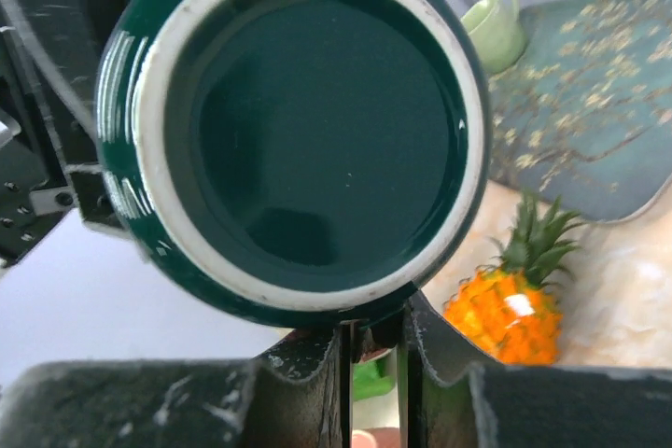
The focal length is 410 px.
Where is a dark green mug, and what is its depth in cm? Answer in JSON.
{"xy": [293, 116], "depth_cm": 8.9}
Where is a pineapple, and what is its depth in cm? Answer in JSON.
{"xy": [502, 310], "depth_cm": 32.1}
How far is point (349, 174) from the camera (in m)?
0.094
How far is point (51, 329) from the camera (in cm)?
59.3
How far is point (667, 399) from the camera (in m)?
0.033
